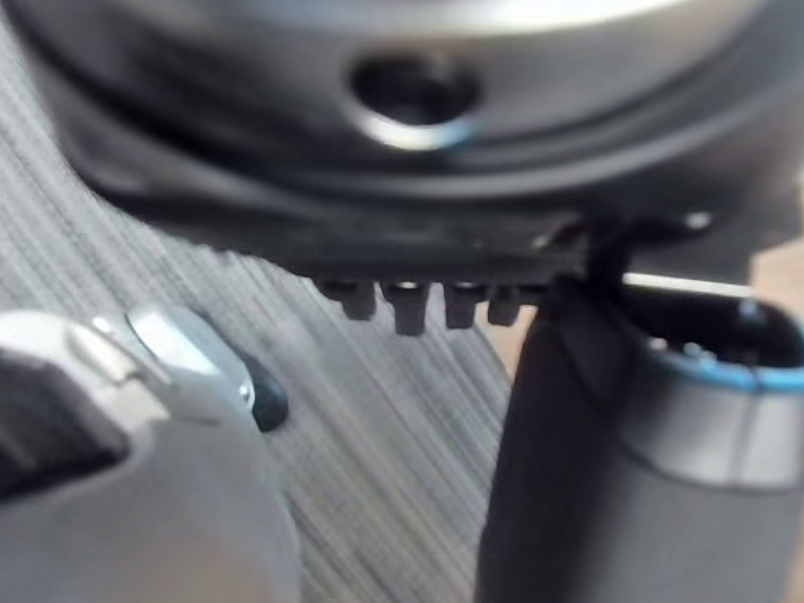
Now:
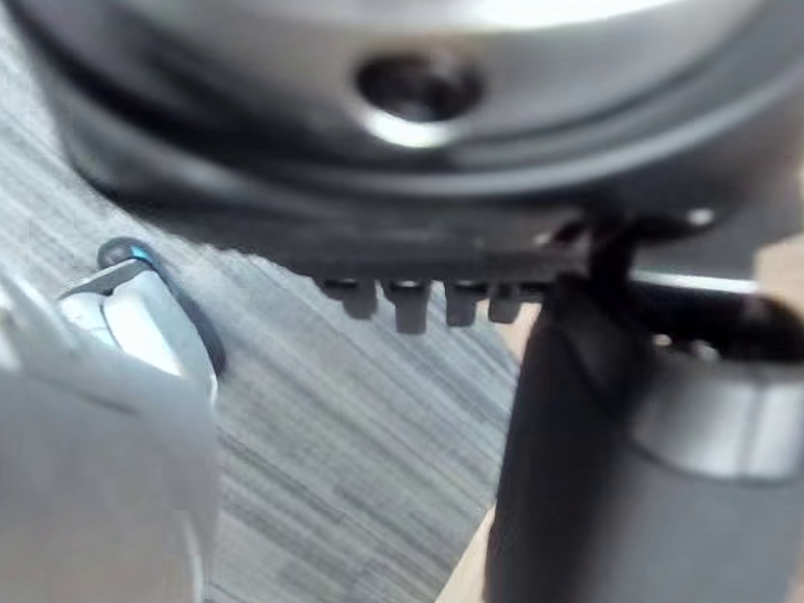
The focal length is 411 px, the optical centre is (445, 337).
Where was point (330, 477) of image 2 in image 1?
[351, 537]
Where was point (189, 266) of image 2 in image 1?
[283, 322]
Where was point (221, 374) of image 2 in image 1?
[283, 422]
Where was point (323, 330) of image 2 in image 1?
[378, 399]
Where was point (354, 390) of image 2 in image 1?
[391, 458]
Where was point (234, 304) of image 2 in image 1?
[311, 361]
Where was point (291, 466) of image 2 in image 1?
[321, 519]
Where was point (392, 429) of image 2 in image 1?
[416, 502]
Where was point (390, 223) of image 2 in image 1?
on the gripper
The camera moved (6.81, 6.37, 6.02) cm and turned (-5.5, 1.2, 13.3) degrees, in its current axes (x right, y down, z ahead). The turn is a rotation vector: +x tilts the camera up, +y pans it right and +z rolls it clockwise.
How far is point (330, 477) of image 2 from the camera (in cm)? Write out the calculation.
Match in image 1: (351, 537)
Lens distortion: small
Without the rotation = (351, 537) rotated by (5.5, -1.2, -13.3) degrees = (388, 507)
Parallax in x = 388 - 330 = 58 px
Pixels from centre = 388 - 445 = -57 px
Depth = (focal length * move right - pixels from centre * move ahead) / parallax = (411 * 6.81 - (-57) * 6.02) / 58 = (2798.91 - (-343.14)) / 58 = 3142.05 / 58 = 54.2 cm
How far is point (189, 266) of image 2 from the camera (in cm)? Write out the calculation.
Match in image 1: (283, 322)
Lens distortion: small
Without the rotation = (283, 322) rotated by (5.5, -1.2, -13.3) degrees = (269, 322)
Parallax in x = 269 - 189 = 80 px
Pixels from centre = 269 - 445 = -176 px
Depth = (focal length * move right - pixels from centre * move ahead) / parallax = (411 * 6.81 - (-176) * 6.02) / 80 = (2798.91 - (-1059.52)) / 80 = 3858.43 / 80 = 48.2 cm
